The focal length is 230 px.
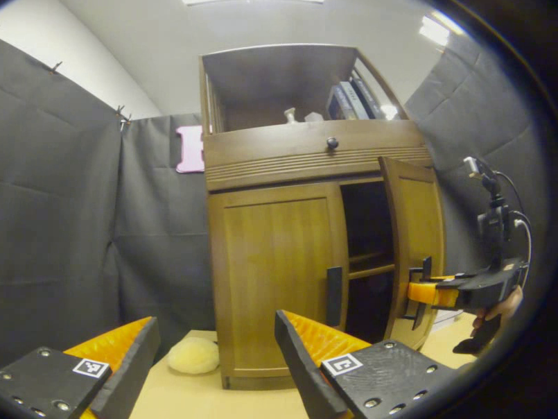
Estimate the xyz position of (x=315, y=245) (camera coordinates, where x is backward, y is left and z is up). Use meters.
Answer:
(-0.335, -0.057, -0.061)

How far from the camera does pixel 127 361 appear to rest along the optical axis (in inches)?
2.35

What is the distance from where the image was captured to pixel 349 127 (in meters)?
0.34

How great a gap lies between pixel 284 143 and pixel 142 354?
1.113 feet

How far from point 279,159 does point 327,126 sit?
0.10 m

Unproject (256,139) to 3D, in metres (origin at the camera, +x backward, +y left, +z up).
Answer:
(-0.336, 0.032, 0.126)

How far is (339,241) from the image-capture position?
33.6cm

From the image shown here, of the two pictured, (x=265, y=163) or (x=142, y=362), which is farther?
(x=265, y=163)

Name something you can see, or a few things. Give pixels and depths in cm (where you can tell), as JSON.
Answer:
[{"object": "light wooden floor", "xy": [200, 412]}, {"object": "dark vertical handle", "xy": [334, 295]}, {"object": "drawer knob", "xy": [332, 143], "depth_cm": 33.2}, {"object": "brown wooden shoe cabinet", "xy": [256, 162], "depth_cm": 33.5}]

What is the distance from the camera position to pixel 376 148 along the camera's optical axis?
0.34 m

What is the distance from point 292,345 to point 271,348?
0.27 metres

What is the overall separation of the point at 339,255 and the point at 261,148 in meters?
0.22

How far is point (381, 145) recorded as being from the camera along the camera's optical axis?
340mm

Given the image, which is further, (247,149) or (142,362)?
(247,149)

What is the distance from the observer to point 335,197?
0.34 metres

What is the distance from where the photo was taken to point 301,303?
319 millimetres

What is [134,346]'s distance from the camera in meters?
0.07
